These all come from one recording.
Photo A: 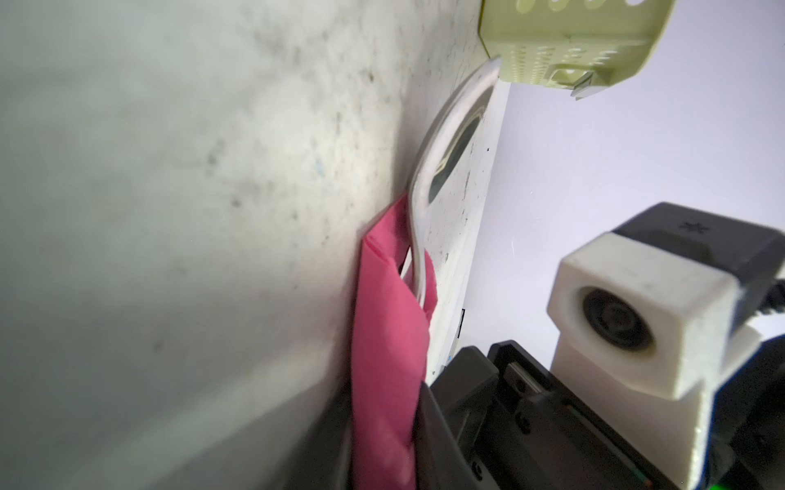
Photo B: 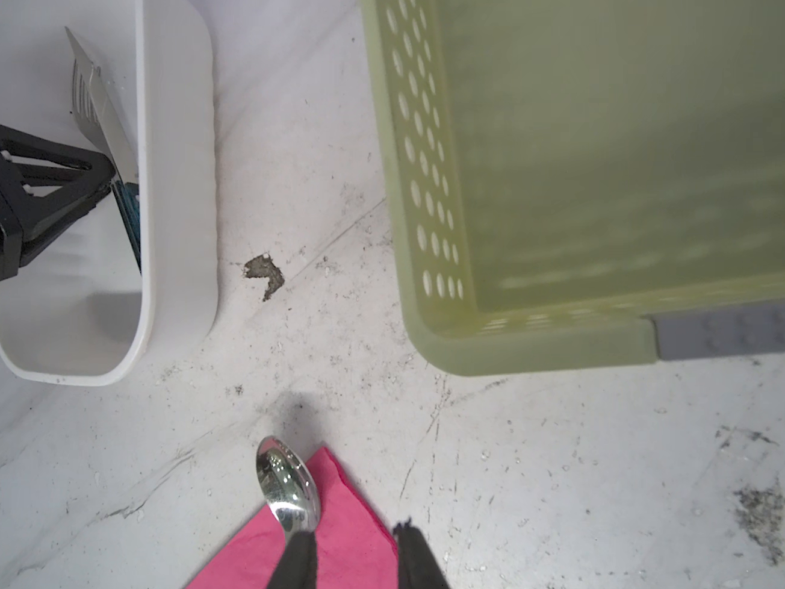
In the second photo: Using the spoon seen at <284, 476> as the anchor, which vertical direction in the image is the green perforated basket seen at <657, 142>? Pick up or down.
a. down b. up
b
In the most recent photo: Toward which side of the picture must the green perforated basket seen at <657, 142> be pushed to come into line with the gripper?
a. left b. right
a
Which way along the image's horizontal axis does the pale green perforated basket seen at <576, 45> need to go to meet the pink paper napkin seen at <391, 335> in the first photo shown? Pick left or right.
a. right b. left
b
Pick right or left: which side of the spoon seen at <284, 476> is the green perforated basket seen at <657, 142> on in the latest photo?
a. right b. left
a
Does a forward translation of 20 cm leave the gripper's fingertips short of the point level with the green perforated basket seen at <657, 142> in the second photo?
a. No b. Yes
a
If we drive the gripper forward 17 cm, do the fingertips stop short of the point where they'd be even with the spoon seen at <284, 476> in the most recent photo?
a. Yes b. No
b
